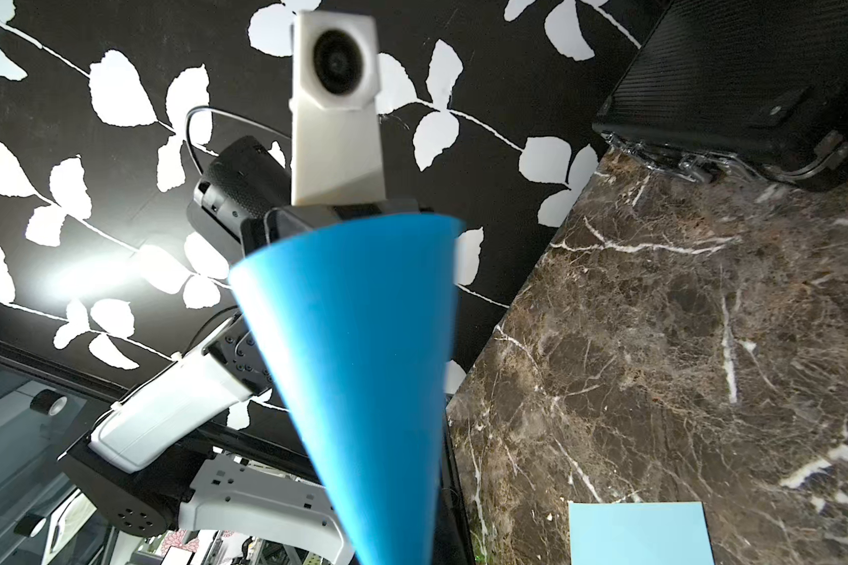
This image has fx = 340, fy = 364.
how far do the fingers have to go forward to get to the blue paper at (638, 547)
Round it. ~0.10 meters
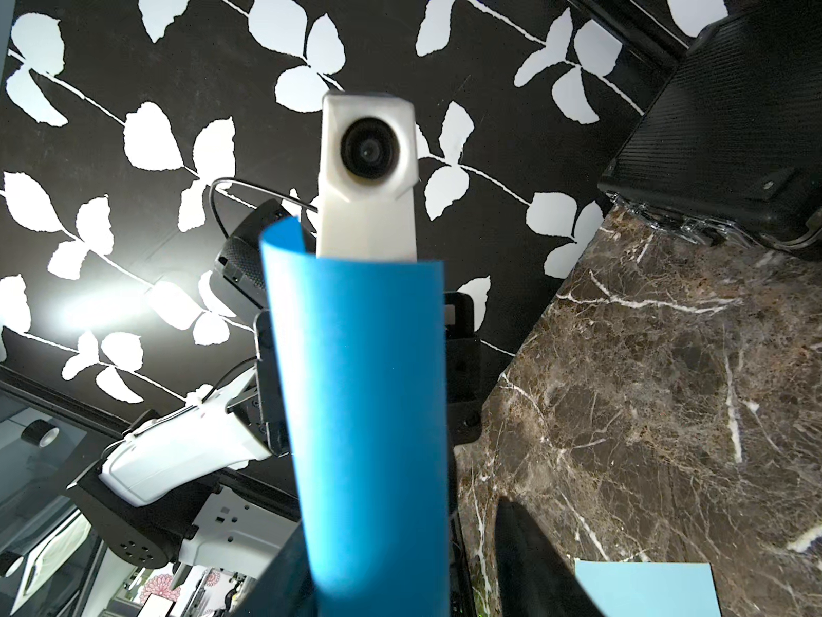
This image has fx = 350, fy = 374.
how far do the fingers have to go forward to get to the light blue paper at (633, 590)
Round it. ~0.10 meters
